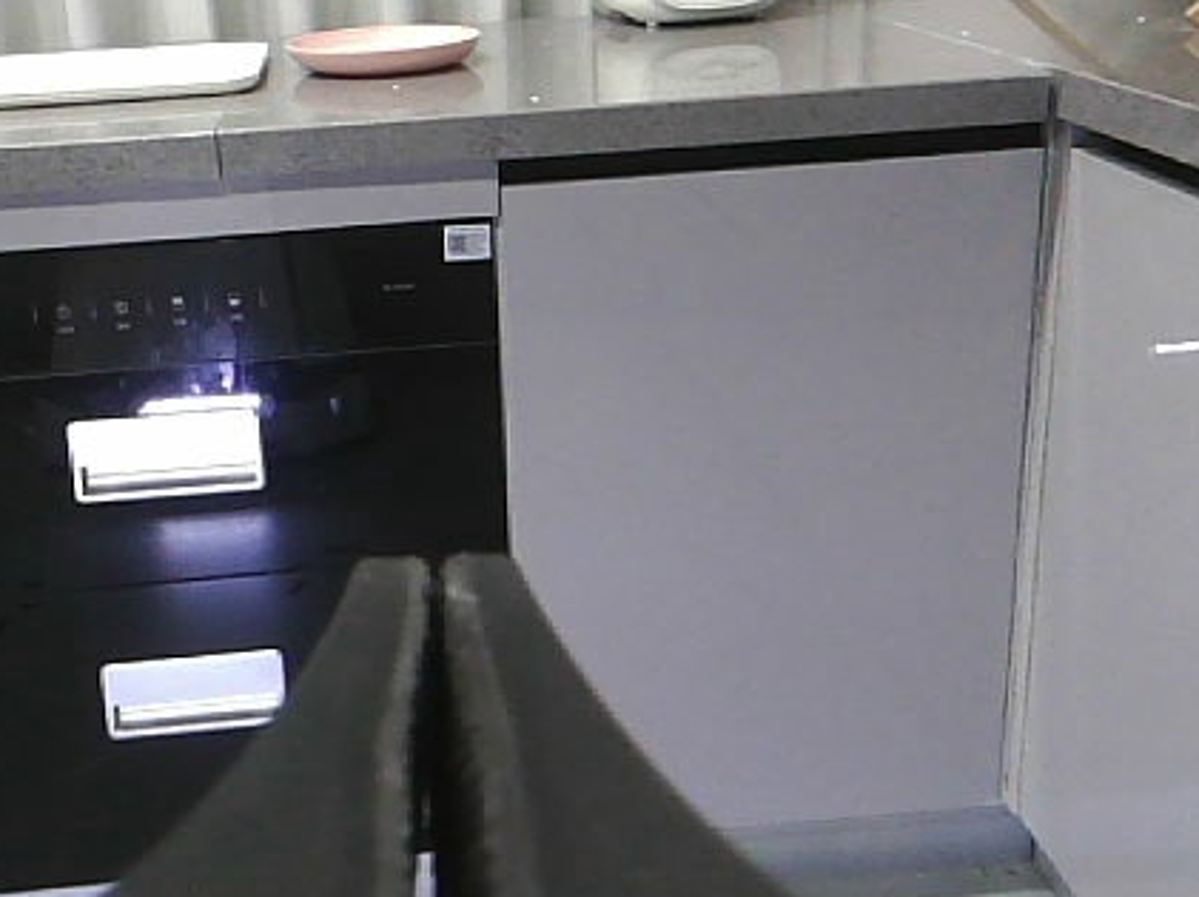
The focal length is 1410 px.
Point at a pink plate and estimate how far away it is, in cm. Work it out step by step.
Pixel: (422, 46)
Endpoints: (289, 51), (468, 51)
Size in pixels = 468 − 289 = 179 px
Physical size ≈ 17.7 cm
Depth = focal length × physical size / size in pixels = 1410 × 17.7 / 179 = 139.4 cm
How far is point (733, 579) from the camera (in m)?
1.311
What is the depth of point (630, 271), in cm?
120.8
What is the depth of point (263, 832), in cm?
7.6
